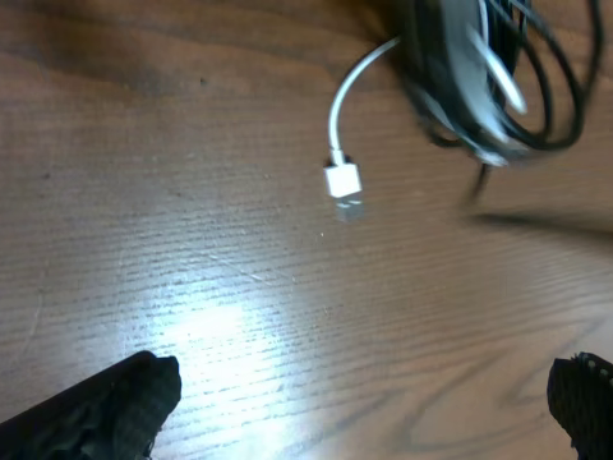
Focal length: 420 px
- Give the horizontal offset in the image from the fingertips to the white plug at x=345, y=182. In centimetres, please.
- 1.0 cm to the left
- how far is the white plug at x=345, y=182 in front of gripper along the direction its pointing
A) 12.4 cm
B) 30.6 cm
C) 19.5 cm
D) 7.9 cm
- A
